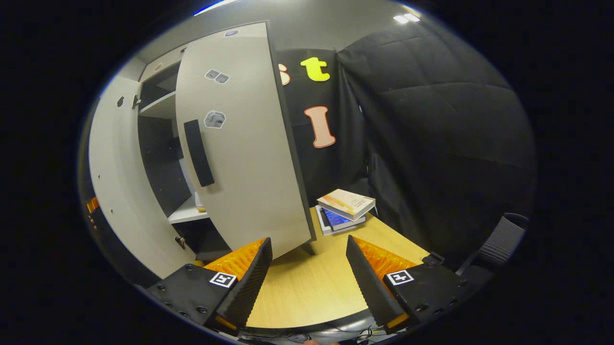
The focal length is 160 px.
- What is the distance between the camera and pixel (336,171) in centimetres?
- 104.9 cm
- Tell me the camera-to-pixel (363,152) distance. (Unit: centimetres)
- 103.3 cm
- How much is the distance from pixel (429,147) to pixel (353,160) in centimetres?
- 56.0 cm
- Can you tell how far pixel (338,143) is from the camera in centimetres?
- 102.1 cm
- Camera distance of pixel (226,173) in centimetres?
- 28.7 cm
